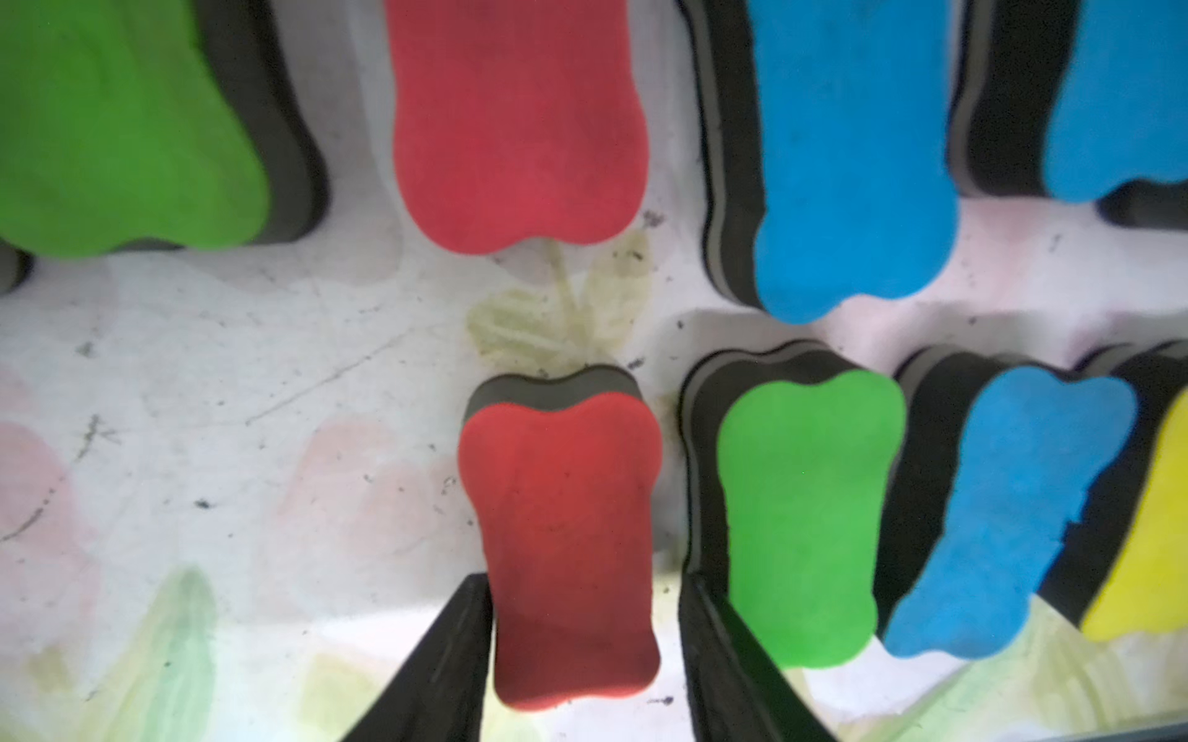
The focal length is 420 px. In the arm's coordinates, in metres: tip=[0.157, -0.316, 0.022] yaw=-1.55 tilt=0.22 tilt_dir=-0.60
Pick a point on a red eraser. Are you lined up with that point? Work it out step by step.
Red eraser: at (566, 532)
Spot straight below the gripper: (586, 597)
Error right in the image ≈ -0.005 m
Error up in the image ≈ 0.021 m
Image right, in the arm's axes = (cos(yaw), sin(yaw)) = (cos(-1.55), sin(-1.55)) = (0.021, -1.000)
Image up, in the arm's axes = (-sin(yaw), cos(yaw)) = (1.000, 0.021)
Move = error right * image right + error up * image up = -0.005 * (0.021, -1.000) + 0.021 * (1.000, 0.021) = (0.021, 0.005) m
Target = tip + move = (0.157, -0.316) + (0.021, 0.005) = (0.178, -0.311) m
Distance to move = sqrt(0.021^2 + 0.005^2) = 0.022 m
Lined up (within 0.02 m)? 0.022 >= 0.02, so no
